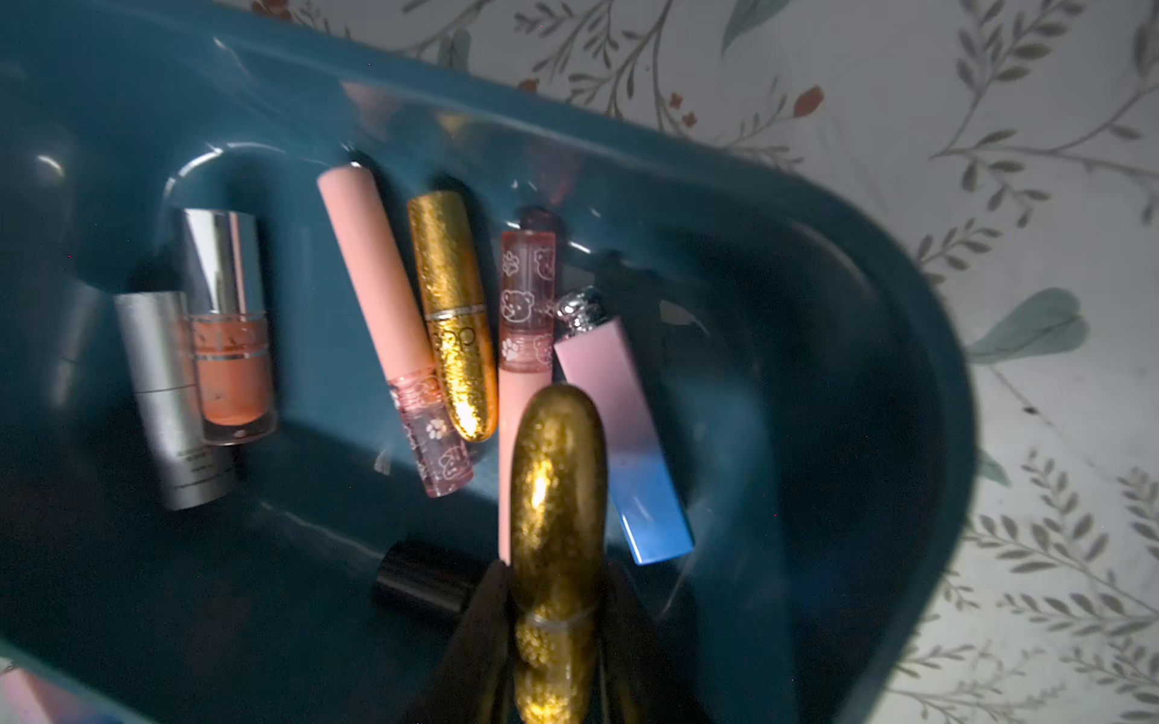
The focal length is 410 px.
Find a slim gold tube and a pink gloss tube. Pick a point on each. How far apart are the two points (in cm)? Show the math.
Slim gold tube: pixel (456, 327), depth ≈ 12.3 cm
Pink gloss tube: pixel (348, 187), depth ≈ 12.2 cm
Gap across the image ≈ 5.1 cm
Depth gap = 12.3 - 12.2 = 0.1 cm
Total distance = √(gap across the image² + depth gap²) = √(5.1² + 0.1²) = 5.1 cm
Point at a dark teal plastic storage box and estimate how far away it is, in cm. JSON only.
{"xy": [207, 614], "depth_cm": 14.4}
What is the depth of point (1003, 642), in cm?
13.2
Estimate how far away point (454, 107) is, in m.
0.077
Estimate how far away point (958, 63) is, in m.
0.110
